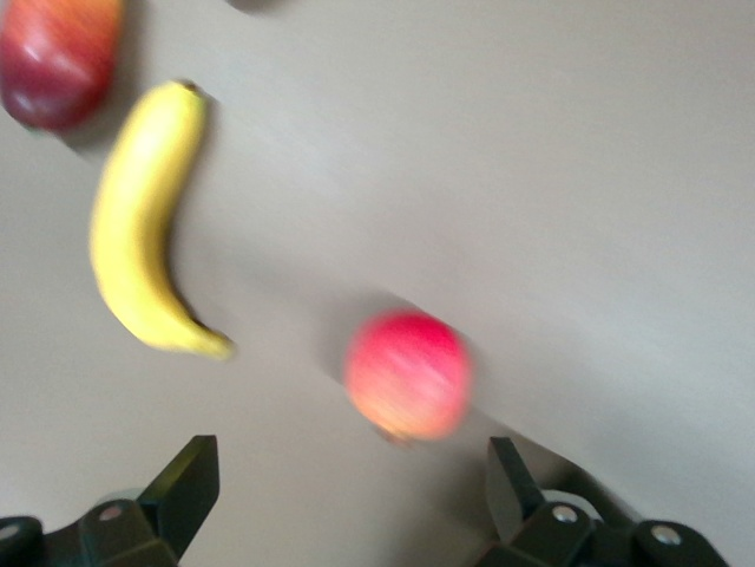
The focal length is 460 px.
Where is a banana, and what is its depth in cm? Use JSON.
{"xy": [148, 165], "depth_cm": 30.3}
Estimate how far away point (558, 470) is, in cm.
33.0
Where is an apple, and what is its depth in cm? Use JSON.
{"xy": [59, 44], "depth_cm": 28.3}
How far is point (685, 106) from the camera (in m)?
0.305
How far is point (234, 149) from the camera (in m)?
0.332
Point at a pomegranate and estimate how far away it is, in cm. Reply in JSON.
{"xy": [407, 380], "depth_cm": 26.2}
